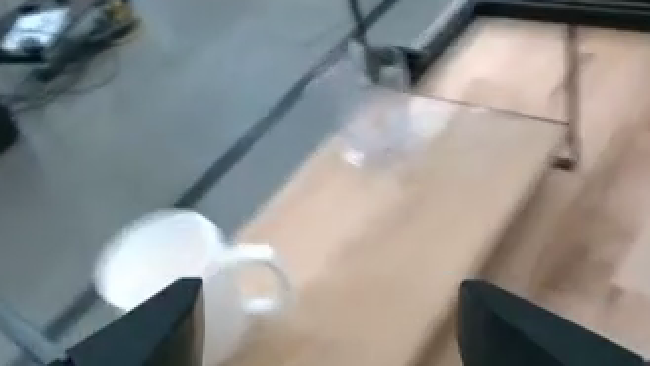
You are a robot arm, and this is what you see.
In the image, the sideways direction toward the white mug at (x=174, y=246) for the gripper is left.
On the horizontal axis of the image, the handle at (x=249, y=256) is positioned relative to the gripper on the left.
